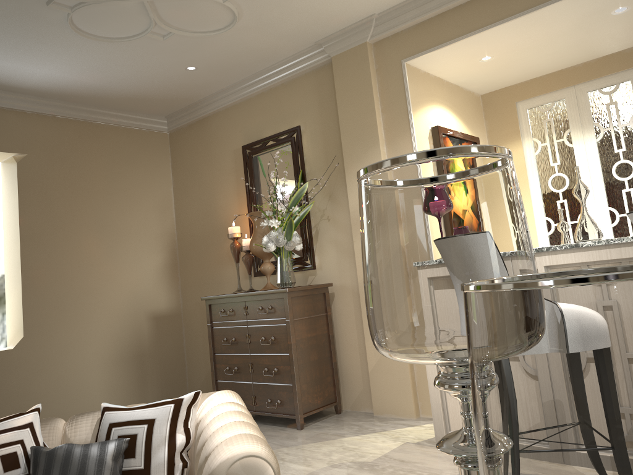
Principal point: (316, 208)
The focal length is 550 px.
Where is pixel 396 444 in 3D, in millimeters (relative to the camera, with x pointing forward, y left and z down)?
(2689, -393, 1160)

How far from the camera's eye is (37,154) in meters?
3.95

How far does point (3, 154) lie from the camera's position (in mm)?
3839

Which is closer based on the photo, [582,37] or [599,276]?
[599,276]

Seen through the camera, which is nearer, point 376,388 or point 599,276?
point 599,276

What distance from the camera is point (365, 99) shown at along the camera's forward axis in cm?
338

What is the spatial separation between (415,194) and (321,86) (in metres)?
3.07

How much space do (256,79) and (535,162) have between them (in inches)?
82.3

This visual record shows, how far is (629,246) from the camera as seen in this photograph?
208 cm

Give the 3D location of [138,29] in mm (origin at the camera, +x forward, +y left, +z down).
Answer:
(3165, 1031, -1029)

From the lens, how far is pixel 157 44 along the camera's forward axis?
338 centimetres

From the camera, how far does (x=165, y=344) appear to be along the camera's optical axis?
14.7 feet

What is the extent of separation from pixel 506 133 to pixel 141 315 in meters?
3.12

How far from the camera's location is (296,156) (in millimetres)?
3784

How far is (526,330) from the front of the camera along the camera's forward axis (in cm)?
50

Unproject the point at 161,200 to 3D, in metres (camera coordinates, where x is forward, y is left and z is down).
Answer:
(4.67, 1.33, -0.06)

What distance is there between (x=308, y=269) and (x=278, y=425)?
0.99m

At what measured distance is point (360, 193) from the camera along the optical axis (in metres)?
0.82

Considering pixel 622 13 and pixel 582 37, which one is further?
pixel 582 37

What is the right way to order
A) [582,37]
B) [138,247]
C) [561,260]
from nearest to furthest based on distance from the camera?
[561,260] < [582,37] < [138,247]

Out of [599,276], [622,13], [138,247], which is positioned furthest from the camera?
[138,247]

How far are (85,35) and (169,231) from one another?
76.9 inches

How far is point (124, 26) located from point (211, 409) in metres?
2.44
